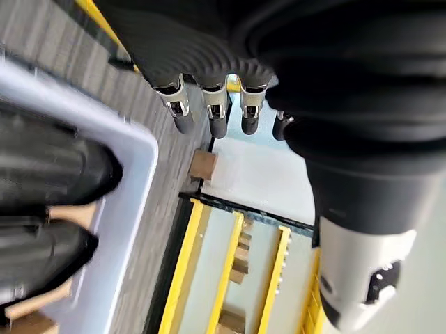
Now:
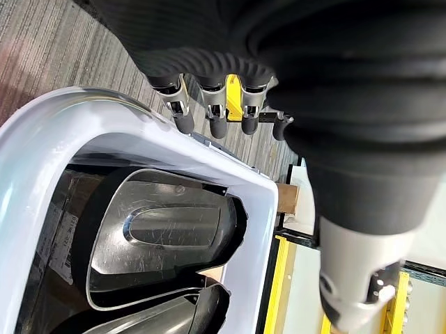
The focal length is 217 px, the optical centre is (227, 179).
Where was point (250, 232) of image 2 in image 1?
[127, 183]
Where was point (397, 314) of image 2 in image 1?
[278, 259]
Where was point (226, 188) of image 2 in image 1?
[86, 132]
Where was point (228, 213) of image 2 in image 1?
[97, 159]
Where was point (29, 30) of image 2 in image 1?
out of view
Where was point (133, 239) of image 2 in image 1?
out of view
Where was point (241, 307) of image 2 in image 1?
[114, 248]
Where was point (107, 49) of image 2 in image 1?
out of view
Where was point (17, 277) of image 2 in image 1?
out of view
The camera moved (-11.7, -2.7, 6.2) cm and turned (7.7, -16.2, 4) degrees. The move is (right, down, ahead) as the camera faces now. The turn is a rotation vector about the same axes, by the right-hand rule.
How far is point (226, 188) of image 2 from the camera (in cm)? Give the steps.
Same point in image 1: (86, 132)
Lens distortion: small
With the camera's turn undone = (86, 132) rotated by (-7.7, 16.2, -4) degrees = (161, 172)
Parallax in x = 161 − 226 = -65 px
Pixels from centre = 161 − 227 = -66 px
Depth = (focal length × move right − pixels from centre × move ahead) ÷ parallax = (217 × (-11.7) − (-66) × 6.2) ÷ (-65) = (-2538.9 − (-409.2)) ÷ (-65) = -2129.7 ÷ (-65) = 32.8 cm
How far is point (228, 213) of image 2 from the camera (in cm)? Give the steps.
Same point in image 1: (97, 159)
Lens distortion: small
With the camera's turn undone = (97, 159) rotated by (-7.7, 16.2, -4) degrees = (170, 195)
Parallax in x = 170 − 228 = -58 px
Pixels from centre = 170 − 227 = -57 px
Depth = (focal length × move right − pixels from centre × move ahead) ÷ parallax = (217 × (-11.7) − (-57) × 6.2) ÷ (-58) = (-2538.9 − (-353.4)) ÷ (-58) = -2185.5 ÷ (-58) = 37.7 cm
